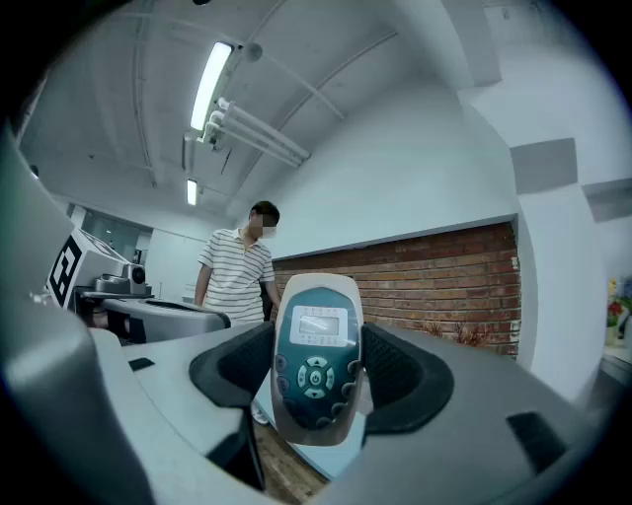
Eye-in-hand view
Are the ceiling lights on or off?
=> The ceiling lights are on.
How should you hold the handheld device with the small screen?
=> By its sides, without pressing the buttons.
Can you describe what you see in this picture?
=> A gripper with black ribbed pads holds a grey and teal handheld device with a small screen and buttons, while a person in a striped shirt stands in a white room with a section of brick wall.
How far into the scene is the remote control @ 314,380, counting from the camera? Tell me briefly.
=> Roughly 0.072 m from the viewpoint.
